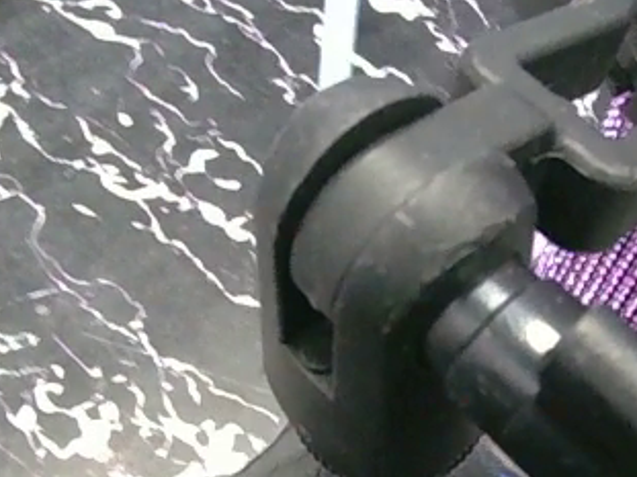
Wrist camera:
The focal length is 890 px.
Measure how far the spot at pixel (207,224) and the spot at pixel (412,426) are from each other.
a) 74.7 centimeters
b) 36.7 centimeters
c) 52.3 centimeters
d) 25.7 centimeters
b) 36.7 centimeters

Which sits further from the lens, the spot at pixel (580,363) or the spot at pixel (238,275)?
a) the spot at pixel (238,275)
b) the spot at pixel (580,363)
a) the spot at pixel (238,275)

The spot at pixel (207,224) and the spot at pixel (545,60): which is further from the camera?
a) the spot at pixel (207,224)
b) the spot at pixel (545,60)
a) the spot at pixel (207,224)

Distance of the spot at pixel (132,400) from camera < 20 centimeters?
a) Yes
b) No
b) No

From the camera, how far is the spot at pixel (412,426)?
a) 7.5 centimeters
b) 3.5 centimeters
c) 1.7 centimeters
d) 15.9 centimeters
a) 7.5 centimeters

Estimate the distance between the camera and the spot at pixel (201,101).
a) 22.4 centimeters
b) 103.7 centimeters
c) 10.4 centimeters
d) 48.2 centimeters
d) 48.2 centimeters

